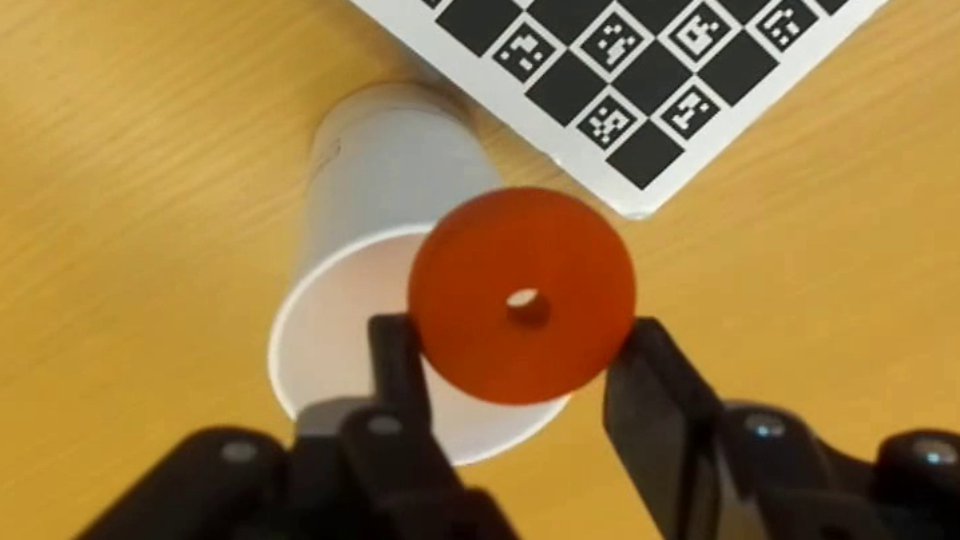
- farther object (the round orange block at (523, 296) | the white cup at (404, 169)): white cup
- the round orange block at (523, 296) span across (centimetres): 3.5
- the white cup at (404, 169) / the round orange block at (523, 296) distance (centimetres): 12.0
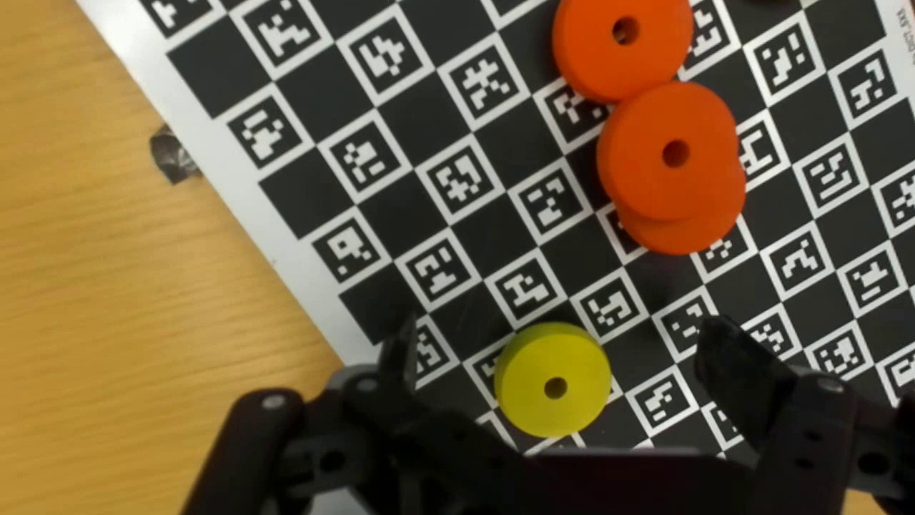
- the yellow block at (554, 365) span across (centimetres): 3.6
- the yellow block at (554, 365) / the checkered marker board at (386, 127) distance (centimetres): 8.6
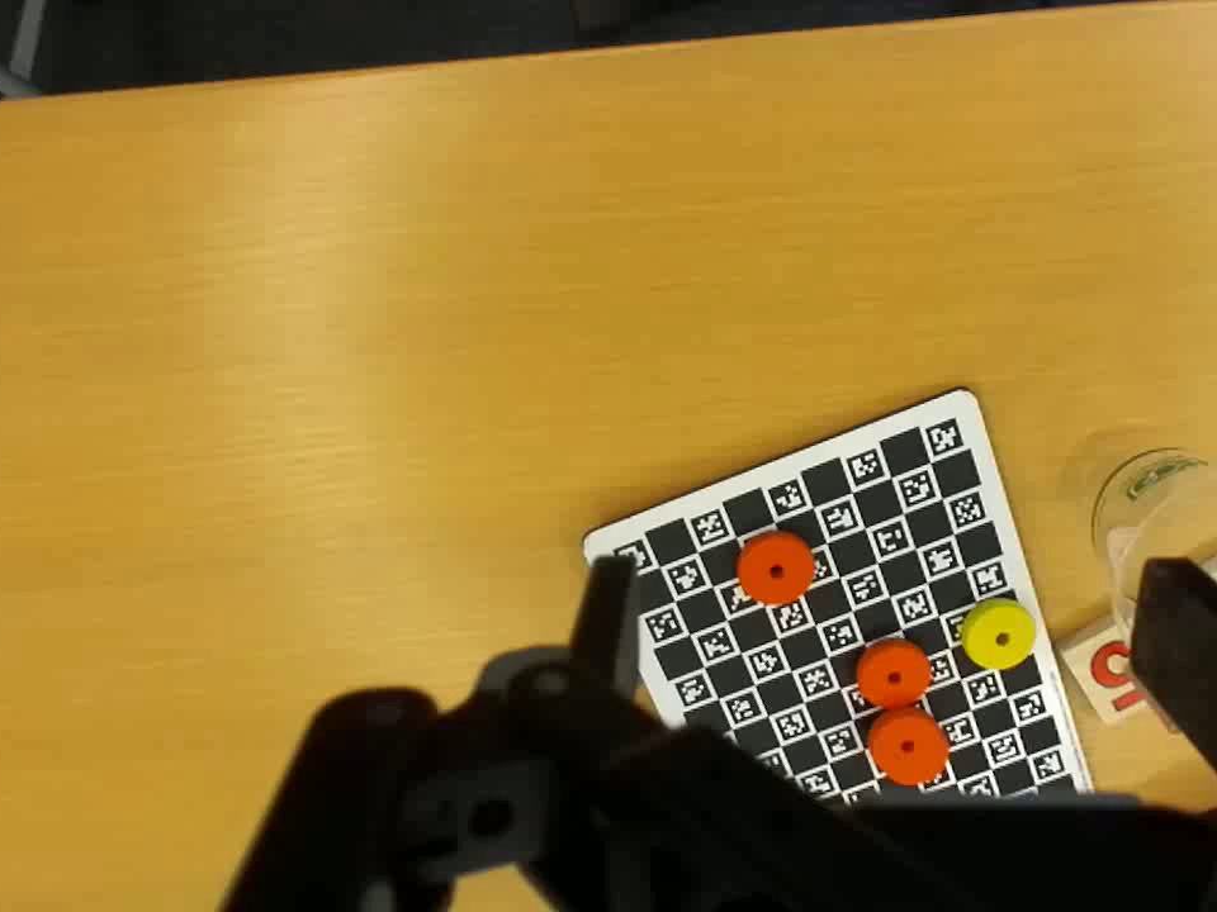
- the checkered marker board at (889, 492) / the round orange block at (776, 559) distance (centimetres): 6.3
